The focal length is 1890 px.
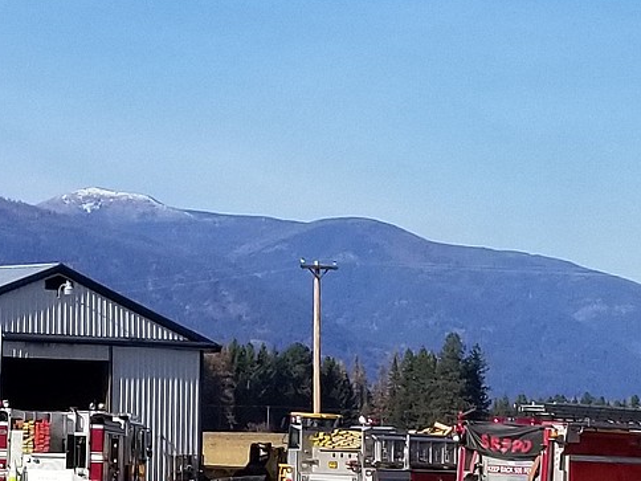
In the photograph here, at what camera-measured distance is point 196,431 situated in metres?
54.0

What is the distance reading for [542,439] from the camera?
2882cm

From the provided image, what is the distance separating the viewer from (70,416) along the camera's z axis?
39287 mm

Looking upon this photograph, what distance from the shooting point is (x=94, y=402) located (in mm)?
55852

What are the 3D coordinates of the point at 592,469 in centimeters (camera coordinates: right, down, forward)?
(411, 346, 2876)

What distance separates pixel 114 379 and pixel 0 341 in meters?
3.86

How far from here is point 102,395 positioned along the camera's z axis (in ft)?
179

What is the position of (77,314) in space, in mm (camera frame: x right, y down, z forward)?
(-6702, 2047, 51911)

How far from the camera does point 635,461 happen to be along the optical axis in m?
29.4

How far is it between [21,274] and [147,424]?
5.54 m

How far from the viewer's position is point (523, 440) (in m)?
29.0

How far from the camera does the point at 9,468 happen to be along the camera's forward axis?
129 feet

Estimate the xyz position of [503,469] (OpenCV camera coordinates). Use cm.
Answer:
(281, 351, 2910)

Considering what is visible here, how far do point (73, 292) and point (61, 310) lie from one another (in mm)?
646

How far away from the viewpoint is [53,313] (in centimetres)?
5142

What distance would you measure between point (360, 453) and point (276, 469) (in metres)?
19.3
